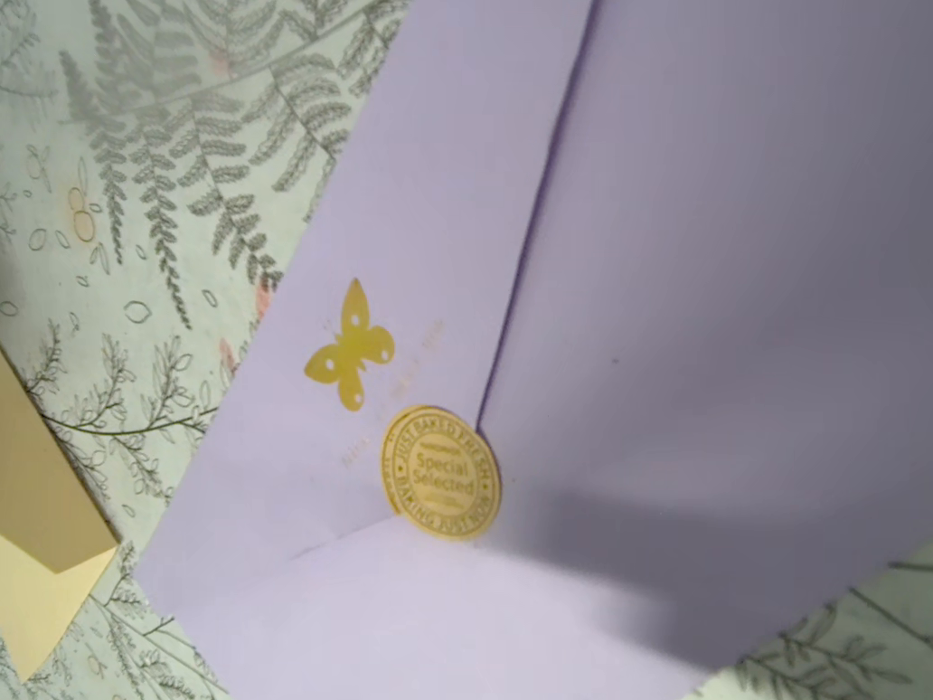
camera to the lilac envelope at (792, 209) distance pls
83 mm
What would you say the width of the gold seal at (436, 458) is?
27 mm
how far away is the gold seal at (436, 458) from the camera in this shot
122 mm
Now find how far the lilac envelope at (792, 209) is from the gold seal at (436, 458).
73 mm
